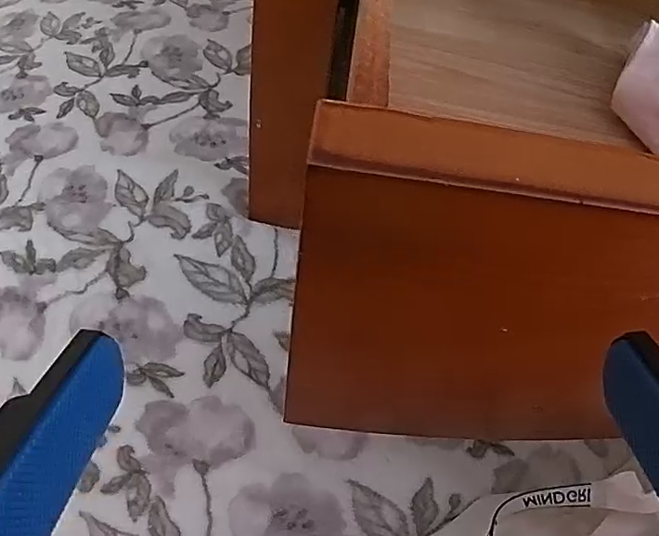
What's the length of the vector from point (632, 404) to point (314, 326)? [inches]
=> 3.3 in
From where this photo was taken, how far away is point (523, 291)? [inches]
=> 5.1 in
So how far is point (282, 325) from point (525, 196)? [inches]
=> 11.4 in
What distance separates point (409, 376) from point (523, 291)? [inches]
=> 2.2 in
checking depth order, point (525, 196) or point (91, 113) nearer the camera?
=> Point (525, 196)
